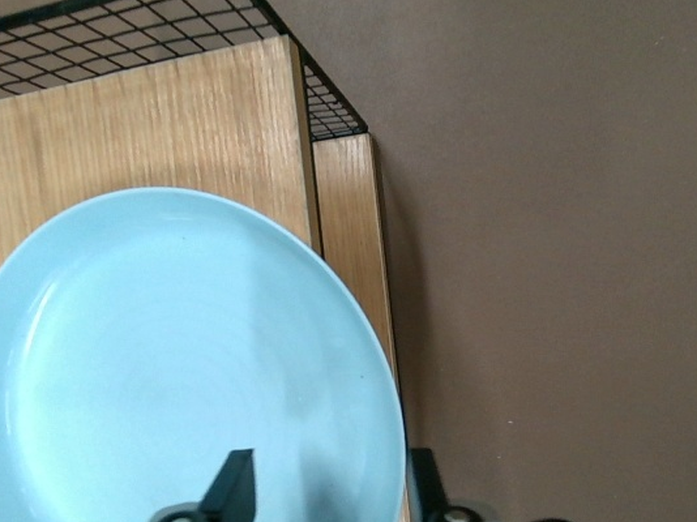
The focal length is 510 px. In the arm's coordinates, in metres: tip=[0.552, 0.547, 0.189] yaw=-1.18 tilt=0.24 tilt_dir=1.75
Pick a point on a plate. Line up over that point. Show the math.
Plate: pixel (161, 332)
Going straight down, the gripper lands at: (343, 454)
Gap right in the picture ≈ -0.074 m
Gap up in the picture ≈ 0.043 m
Picture right, in the arm's axes = (cos(yaw), sin(yaw)) = (cos(-1.18), sin(-1.18)) = (0.381, -0.925)
Picture up, in the arm's axes = (-sin(yaw), cos(yaw)) = (0.925, 0.381)
Move = gap right × picture right + gap up × picture up = -0.074 × (0.381, -0.925) + 0.043 × (0.925, 0.381) = (0.012, 0.085) m
Goal = tip + move = (0.552, 0.547) + (0.012, 0.085) = (0.564, 0.632) m
Length of the move = √(0.012² + 0.085²) = 0.086 m
Already lined up (within 0.02 m)? 0.086 ≥ 0.02, so no
